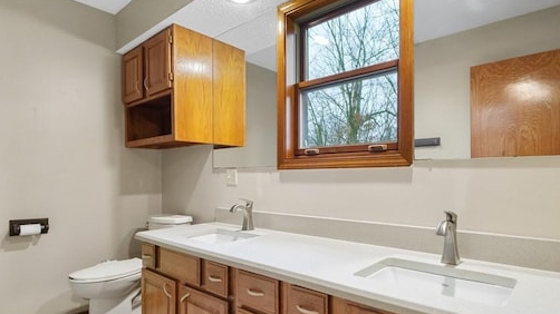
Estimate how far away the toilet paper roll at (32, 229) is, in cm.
221.4
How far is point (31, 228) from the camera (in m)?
2.20
